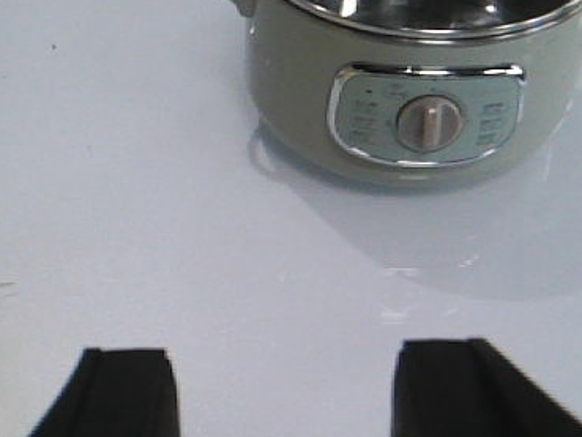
The distance from the camera to the spot at (182, 322) is 19 inches.
By my estimate, the spot at (500, 399) is 4 inches from the camera.
Between the spot at (395, 188) and the spot at (332, 256), the distance is 3 inches.
In the depth comparison of the spot at (256, 281) and the spot at (276, 420), the closer one is the spot at (276, 420).
